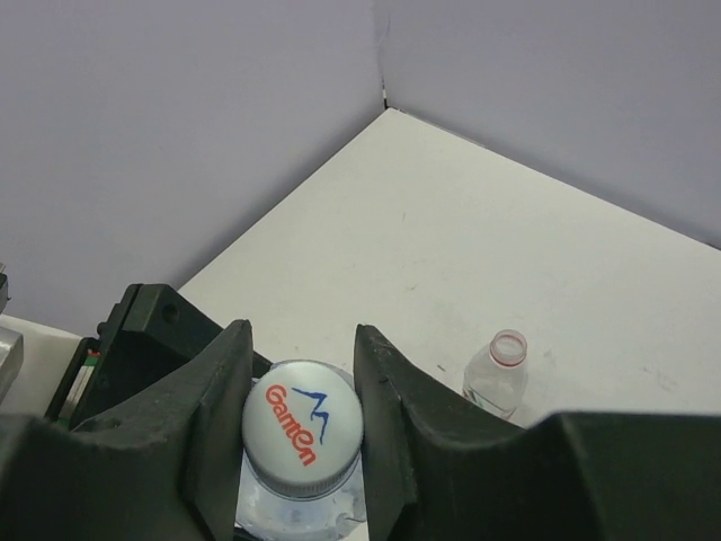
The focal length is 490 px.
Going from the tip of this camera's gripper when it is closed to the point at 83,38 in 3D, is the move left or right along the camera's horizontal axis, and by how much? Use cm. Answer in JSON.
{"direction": "left", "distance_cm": 27.5}

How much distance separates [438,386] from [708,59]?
59.7cm

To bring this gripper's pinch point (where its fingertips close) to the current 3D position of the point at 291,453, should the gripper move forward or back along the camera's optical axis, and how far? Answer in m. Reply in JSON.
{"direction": "back", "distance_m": 0.037}

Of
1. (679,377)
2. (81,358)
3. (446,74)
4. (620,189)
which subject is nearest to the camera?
(81,358)

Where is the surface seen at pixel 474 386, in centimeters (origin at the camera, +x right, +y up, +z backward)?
(11.5, -11.7, -51.1)

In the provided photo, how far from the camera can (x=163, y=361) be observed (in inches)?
7.24

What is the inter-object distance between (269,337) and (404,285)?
205mm

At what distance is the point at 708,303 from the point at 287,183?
0.617 meters

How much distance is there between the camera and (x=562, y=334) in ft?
2.073

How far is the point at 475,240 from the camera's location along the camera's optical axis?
0.731 metres

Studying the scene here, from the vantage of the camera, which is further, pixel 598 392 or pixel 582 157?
pixel 582 157

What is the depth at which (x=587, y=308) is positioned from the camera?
0.648m

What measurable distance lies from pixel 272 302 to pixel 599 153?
19.76 inches

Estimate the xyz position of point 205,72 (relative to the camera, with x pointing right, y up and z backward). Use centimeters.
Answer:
(-20.2, 25.8, -61.8)

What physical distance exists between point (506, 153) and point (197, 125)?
1.605 feet

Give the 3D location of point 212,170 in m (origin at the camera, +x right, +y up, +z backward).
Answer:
(-0.220, 0.148, -0.707)

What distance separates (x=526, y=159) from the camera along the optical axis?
798 mm

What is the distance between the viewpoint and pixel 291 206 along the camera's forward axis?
2.703 feet

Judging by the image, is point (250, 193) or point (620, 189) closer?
point (620, 189)

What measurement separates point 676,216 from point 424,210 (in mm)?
334

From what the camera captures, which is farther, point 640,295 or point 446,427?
point 640,295

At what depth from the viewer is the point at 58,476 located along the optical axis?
3.8cm

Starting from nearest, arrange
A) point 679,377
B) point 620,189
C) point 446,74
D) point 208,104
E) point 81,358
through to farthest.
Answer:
1. point 81,358
2. point 679,377
3. point 208,104
4. point 620,189
5. point 446,74

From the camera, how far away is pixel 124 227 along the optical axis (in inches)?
25.22

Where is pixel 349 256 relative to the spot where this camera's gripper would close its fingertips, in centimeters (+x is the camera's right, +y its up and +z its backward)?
(0.0, 4.0, -59.9)

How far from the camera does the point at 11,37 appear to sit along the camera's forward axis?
1.441 ft

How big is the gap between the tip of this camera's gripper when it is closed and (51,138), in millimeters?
517
